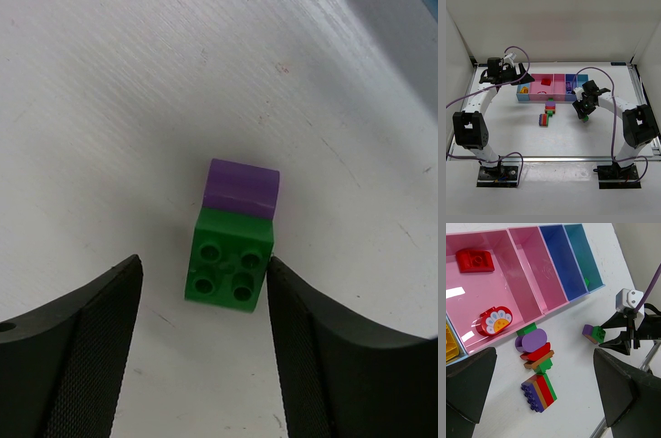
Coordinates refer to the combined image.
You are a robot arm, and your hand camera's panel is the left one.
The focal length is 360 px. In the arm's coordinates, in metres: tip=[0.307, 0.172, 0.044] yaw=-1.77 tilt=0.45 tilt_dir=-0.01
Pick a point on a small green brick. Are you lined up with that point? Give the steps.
Small green brick: at (228, 261)
Going straight down, the gripper lands at: (203, 263)
Gap right in the image ≈ 0.011 m
Gap up in the image ≈ 0.005 m
Image right, in the arm's axes = (cos(yaw), sin(yaw)) = (cos(-1.77), sin(-1.77)) = (-0.198, -0.980)
Image up, in the arm's axes = (-sin(yaw), cos(yaw)) = (0.980, -0.198)
Move = gap right · image right + gap up · image up = 0.011 · (-0.198, -0.980) + 0.005 · (0.980, -0.198) = (0.003, -0.012) m
Target = tip + move = (0.307, 0.172) + (0.003, -0.012) = (0.310, 0.160) m
Distance to move = √(0.003² + (-0.012)²) = 0.012 m
Lined up (within 0.02 m)? 0.012 < 0.02, so yes
